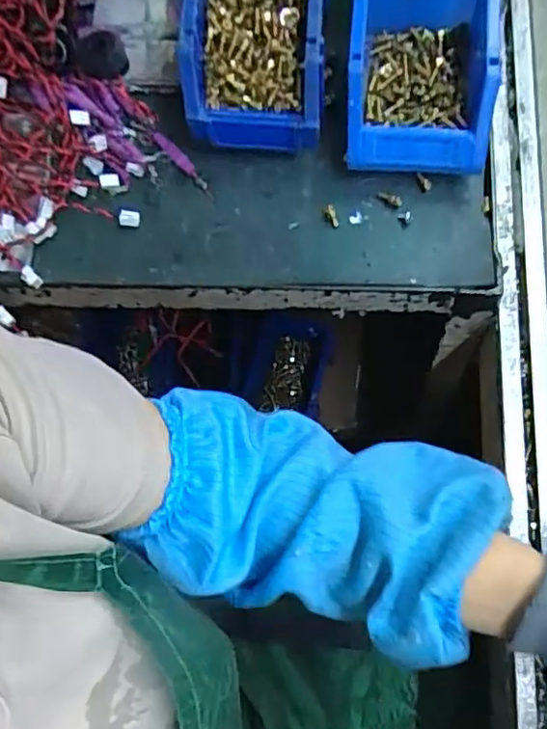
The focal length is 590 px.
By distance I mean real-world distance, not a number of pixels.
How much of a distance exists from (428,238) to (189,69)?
217 millimetres

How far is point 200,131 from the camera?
522 mm

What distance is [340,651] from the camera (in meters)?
0.484

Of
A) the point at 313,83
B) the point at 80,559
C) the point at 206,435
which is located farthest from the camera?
the point at 313,83

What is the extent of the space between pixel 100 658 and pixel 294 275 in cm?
33.4

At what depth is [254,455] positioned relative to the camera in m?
0.321

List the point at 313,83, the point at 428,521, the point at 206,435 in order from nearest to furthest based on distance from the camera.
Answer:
1. the point at 428,521
2. the point at 206,435
3. the point at 313,83

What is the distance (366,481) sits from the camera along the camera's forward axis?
302mm

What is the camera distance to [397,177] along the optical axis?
1.658ft

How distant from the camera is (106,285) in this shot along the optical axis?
51.0 cm

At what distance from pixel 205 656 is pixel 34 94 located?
49.0 centimetres

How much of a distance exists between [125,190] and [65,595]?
38.4 cm

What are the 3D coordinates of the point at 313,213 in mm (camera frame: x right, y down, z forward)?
(38, -115, 515)

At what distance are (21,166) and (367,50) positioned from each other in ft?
0.976

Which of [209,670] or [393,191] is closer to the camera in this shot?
[209,670]

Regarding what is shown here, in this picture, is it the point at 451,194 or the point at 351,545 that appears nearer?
the point at 351,545

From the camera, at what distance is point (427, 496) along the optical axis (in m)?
0.302

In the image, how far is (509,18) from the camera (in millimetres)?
631

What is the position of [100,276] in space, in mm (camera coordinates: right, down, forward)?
(-131, -61, 516)

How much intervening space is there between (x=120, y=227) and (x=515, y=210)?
0.331 meters

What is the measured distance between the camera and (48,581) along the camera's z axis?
0.733 feet

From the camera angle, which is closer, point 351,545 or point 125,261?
point 351,545

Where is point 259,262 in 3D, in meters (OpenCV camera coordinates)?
(-0.005, -0.074, 0.508)
